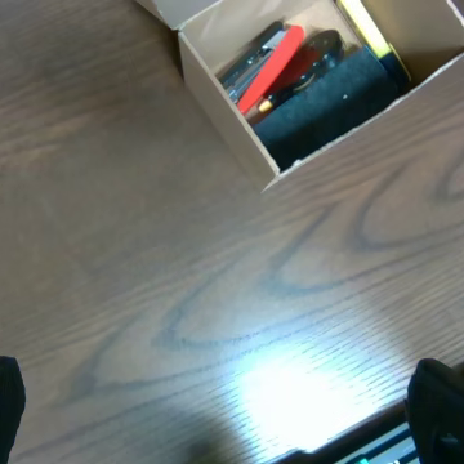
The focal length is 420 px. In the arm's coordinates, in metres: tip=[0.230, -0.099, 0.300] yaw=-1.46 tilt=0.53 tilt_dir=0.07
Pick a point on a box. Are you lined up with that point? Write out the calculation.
Box: at (218, 25)
Where the gripper would land: (202, 291)
Offset right in the picture ≈ 0.009 m
Offset up in the picture ≈ 0.224 m
Picture right, in the arm's axes = (cos(yaw), sin(yaw)) = (cos(-1.46), sin(-1.46)) = (0.111, -0.994)
Picture up, in the arm's axes = (-sin(yaw), cos(yaw)) = (0.994, 0.111)
Move = offset right · picture right + offset up · picture up = 0.009 · (0.111, -0.994) + 0.224 · (0.994, 0.111) = (0.224, 0.016) m
Target = tip + move = (0.230, -0.099) + (0.224, 0.016) = (0.454, -0.083) m
Length of the move = √(0.224² + 0.016²) = 0.225 m
Lined up (within 0.02 m)? 0.225 ≥ 0.02, so no
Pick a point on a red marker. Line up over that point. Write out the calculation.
Red marker: at (288, 47)
Where the gripper would land: (202, 291)
Offset right in the picture ≈ 0.077 m
Offset up in the picture ≈ 0.232 m
Picture right, in the arm's axes = (cos(yaw), sin(yaw)) = (cos(-1.46), sin(-1.46)) = (0.111, -0.994)
Picture up, in the arm's axes = (-sin(yaw), cos(yaw)) = (0.994, 0.111)
Move = offset right · picture right + offset up · picture up = 0.077 · (0.111, -0.994) + 0.232 · (0.994, 0.111) = (0.239, -0.051) m
Target = tip + move = (0.230, -0.099) + (0.239, -0.051) = (0.469, -0.150) m
Length of the move = √(0.239² + (-0.051)²) = 0.244 m
Lined up to begin with (within 0.02 m)? 0.244 ≥ 0.02, so no
